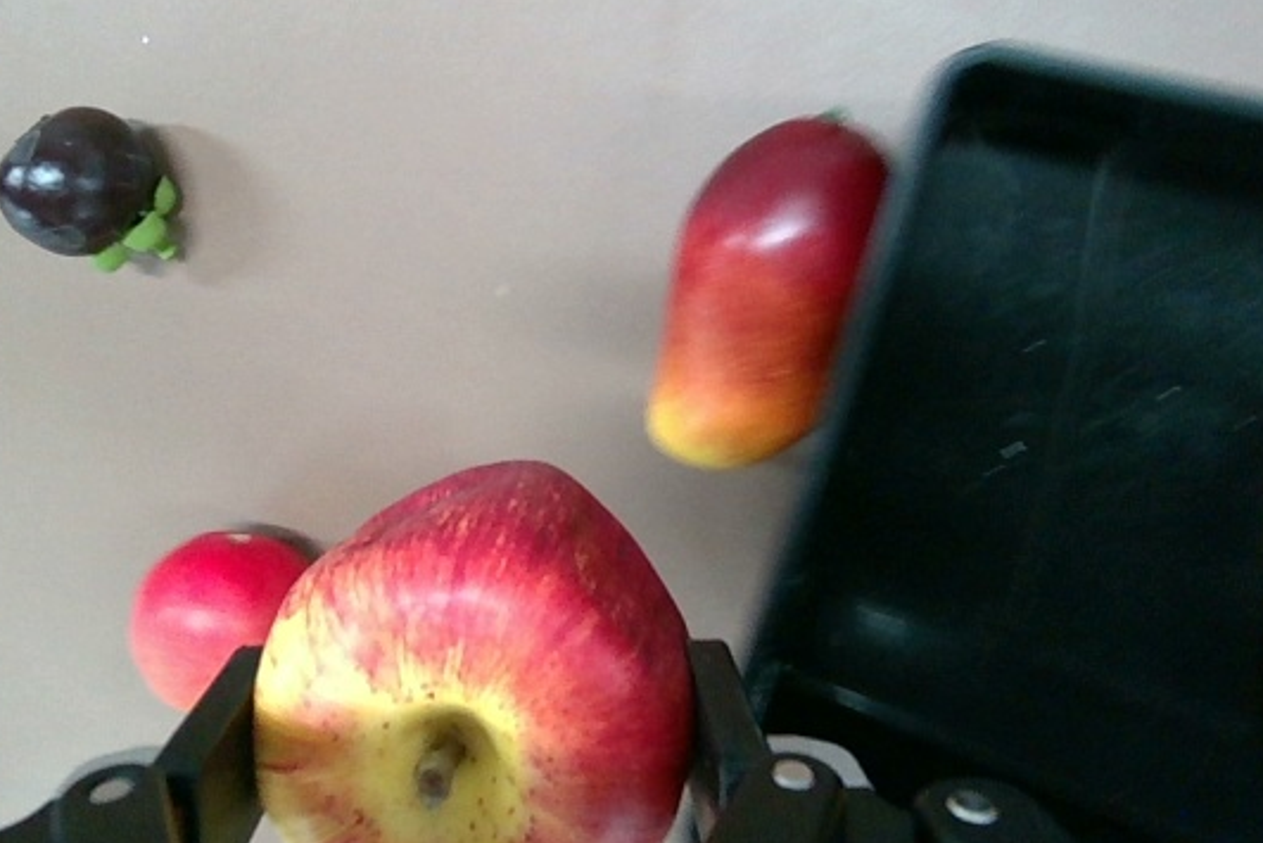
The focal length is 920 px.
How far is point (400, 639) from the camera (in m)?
0.13
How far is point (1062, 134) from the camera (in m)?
0.28
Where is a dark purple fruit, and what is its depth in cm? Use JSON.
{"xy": [77, 179], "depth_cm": 36.6}
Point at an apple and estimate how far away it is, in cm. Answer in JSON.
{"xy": [473, 685], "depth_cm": 13.0}
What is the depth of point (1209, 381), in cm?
28.7
